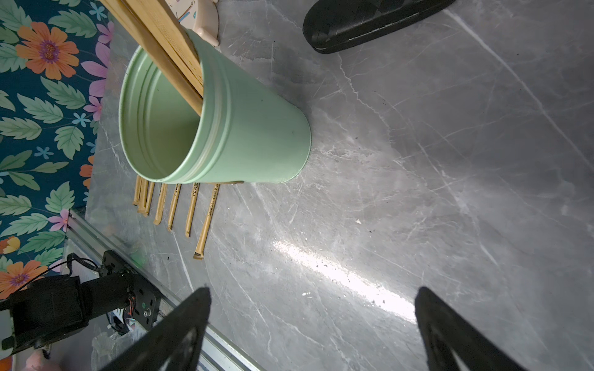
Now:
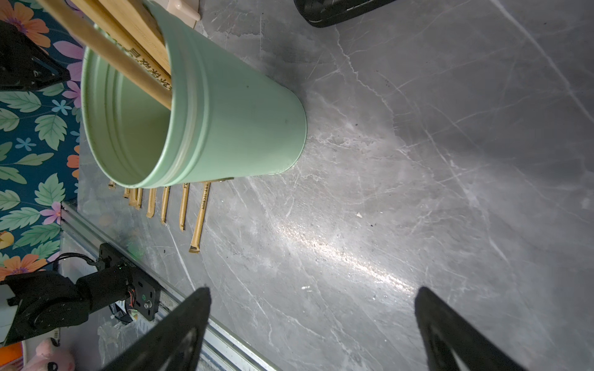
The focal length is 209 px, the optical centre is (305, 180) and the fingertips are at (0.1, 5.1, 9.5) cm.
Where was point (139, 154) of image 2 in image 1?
[162, 156]
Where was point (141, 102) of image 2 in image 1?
[168, 111]
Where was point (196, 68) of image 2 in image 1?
[222, 82]
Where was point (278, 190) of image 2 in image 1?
[283, 198]
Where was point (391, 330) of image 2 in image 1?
[389, 337]
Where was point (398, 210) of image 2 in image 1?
[395, 216]
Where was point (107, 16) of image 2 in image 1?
[154, 40]
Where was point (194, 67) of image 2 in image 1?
[220, 81]
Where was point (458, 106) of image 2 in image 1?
[447, 122]
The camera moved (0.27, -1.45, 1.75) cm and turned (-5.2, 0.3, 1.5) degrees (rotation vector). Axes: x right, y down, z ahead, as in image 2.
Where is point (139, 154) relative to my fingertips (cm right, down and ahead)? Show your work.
Same point in image 1: (162, 156)
Lens distortion: small
With the camera's turn undone = (162, 156) rotated by (5.2, -0.3, -1.5) degrees = (158, 140)
Parallax in x = 158 − 139 = 19 px
Pixels from centre = 158 − 305 = -147 px
Depth = (focal length × move right − pixels from centre × move ahead) ÷ parallax = (209 × 0.27 − (-147) × 1.75) ÷ 19 = (56.43 − (-257.25)) ÷ 19 = 313.68 ÷ 19 = 16.5 cm
Right of the camera ≈ -13.3 cm
Down from the camera ≈ -2.0 cm
Offset = (right, down, depth) − fingertips = (-13.3, -2.0, 16.5) − (0.1, 5.1, 9.5) = (-13.4, -7.1, 7.0) cm
Is that point where the fingertips would close? no
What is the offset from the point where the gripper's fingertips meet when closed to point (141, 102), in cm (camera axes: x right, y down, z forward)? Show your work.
Same point in image 1: (168, 111)
Lens distortion: small
With the camera's turn undone = (168, 111) rotated by (5.2, -0.3, -1.5) degrees = (160, 93)
Parallax in x = 160 − 141 = 19 px
Pixels from centre = 160 − 305 = -145 px
Depth = (focal length × move right − pixels from centre × move ahead) ÷ parallax = (209 × 0.27 − (-145) × 1.75) ÷ 19 = (56.43 − (-253.75)) ÷ 19 = 310.18 ÷ 19 = 16.3 cm
Right of the camera ≈ -12.9 cm
Down from the camera ≈ -5.7 cm
Offset = (right, down, depth) − fingertips = (-12.9, -5.7, 16.3) − (0.1, 5.1, 9.5) = (-13.0, -10.8, 6.8) cm
Is that point where the fingertips would close? no
